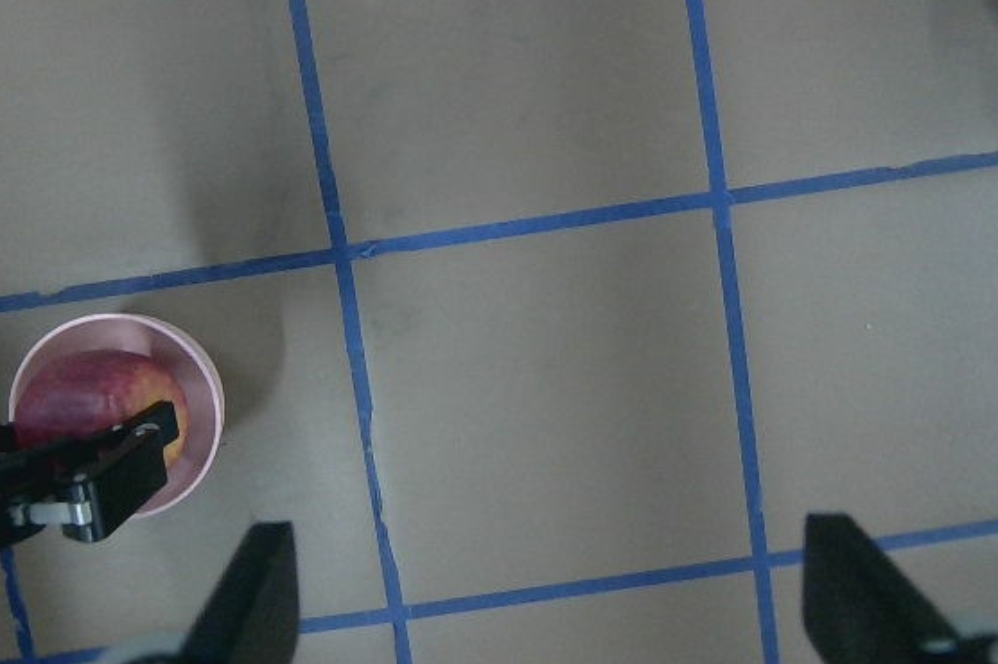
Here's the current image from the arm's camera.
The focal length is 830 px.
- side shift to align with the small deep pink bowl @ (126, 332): left: 9 in
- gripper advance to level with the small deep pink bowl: 12 in
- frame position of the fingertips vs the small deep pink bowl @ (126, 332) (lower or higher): lower
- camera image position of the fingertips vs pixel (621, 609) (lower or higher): higher
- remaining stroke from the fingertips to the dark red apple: 10 in
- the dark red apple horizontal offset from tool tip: left: 9 in
